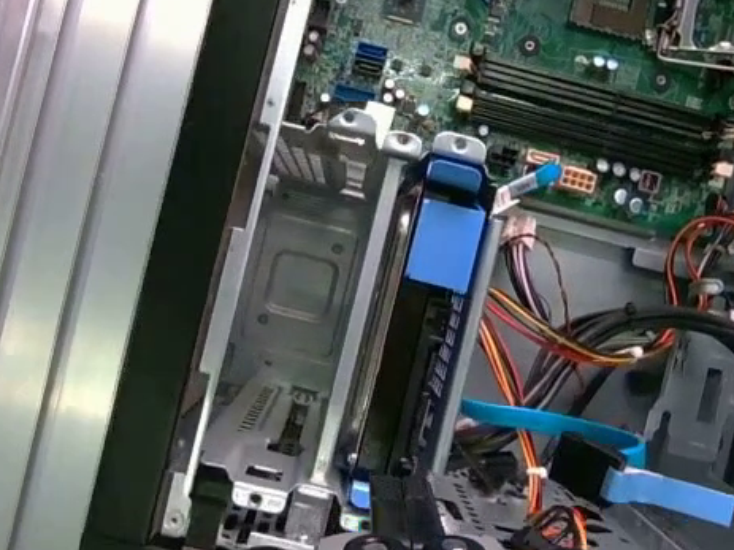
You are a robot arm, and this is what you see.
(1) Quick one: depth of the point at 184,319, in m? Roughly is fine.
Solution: 0.18 meters.
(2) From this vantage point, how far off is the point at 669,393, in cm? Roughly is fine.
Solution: 31 centimeters.
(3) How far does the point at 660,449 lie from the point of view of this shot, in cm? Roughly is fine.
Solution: 35 centimeters.
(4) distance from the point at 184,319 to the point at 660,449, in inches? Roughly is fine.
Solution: 11 inches.
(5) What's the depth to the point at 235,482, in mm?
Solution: 199 millimeters.
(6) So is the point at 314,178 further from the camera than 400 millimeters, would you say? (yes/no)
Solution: No.
